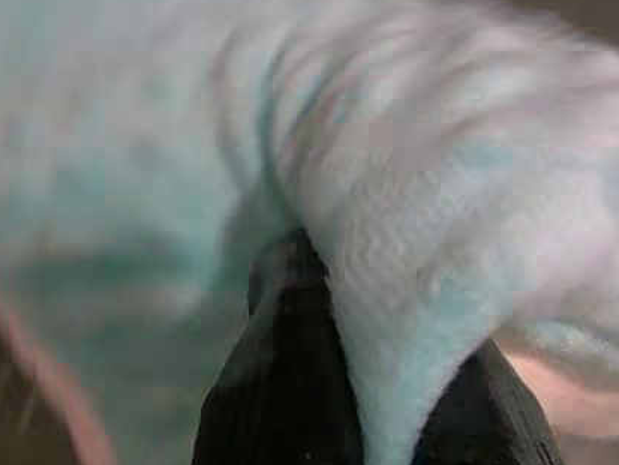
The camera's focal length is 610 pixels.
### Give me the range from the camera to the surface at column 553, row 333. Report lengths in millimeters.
Roughly 80 mm

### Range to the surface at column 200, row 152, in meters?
Roughly 0.113 m

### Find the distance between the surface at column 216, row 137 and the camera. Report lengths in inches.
Roughly 4.4 in

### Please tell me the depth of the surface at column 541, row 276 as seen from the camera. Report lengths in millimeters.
Roughly 65 mm

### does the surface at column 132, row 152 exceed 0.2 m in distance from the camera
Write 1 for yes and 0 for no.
0

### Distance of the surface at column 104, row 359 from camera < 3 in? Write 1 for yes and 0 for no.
0

